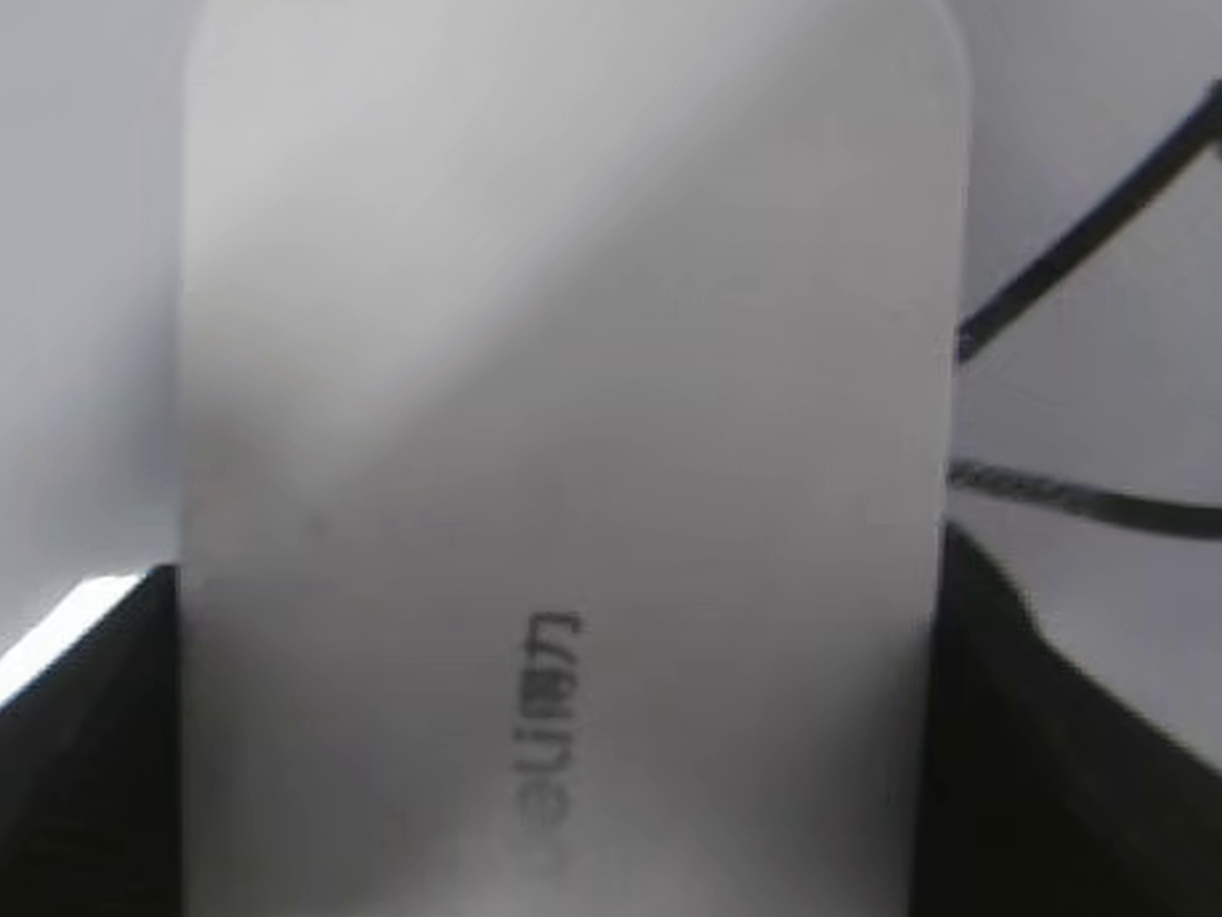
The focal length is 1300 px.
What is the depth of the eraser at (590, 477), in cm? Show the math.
True size ≈ 6.0 cm
Endpoints: (181, 477), (941, 477)
Apparent size = 941 - 181 = 760 px
Distance = focal length * true size / apparent size = 1300 * 6.0 / 760 = 10.3 cm
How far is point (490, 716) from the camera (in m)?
0.103
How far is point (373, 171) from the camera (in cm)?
10.0
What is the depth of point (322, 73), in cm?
10.0
